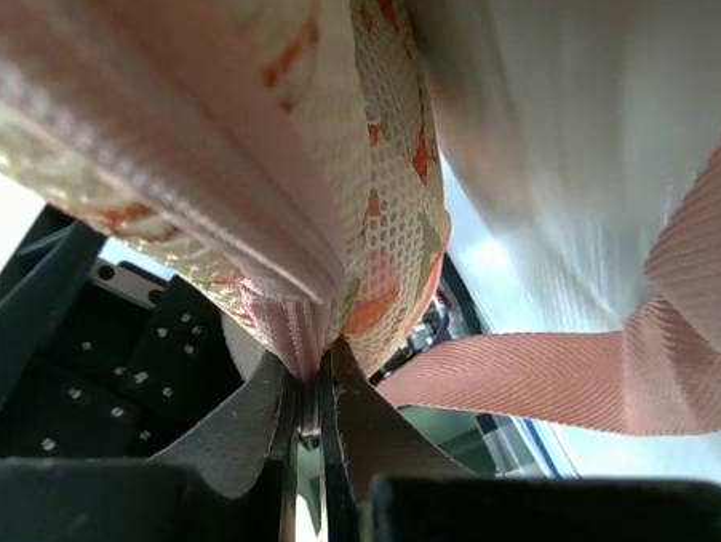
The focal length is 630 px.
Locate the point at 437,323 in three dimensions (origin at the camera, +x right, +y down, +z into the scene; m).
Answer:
(0.063, 0.042, 0.505)

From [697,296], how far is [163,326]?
189mm

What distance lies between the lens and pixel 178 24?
63 millimetres

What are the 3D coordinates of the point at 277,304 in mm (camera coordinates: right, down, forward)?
(-13, 5, 100)

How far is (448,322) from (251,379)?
1.342 feet

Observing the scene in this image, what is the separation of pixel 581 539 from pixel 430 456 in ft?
0.159

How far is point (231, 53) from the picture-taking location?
0.232 feet

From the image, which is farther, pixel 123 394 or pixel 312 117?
pixel 123 394

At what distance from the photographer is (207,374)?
0.240 metres

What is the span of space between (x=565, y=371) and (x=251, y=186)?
130 mm

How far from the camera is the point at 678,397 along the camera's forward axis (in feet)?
0.416

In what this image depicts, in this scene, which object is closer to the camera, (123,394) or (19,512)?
(19,512)

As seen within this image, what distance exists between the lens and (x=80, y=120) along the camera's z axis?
5.9 cm

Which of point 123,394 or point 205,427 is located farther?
point 123,394

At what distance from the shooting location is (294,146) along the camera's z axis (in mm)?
83

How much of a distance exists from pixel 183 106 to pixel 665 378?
109 mm

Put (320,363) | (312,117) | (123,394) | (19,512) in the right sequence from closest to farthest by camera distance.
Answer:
(19,512)
(312,117)
(320,363)
(123,394)

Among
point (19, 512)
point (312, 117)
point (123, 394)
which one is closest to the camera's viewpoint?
point (19, 512)

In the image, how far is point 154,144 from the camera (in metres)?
0.064

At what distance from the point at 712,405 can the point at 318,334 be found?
0.072 meters

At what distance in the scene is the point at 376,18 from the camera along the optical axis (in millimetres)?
164

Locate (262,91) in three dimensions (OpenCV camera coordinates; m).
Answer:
(-0.012, -0.022, 0.077)

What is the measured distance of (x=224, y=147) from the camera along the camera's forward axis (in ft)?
0.234
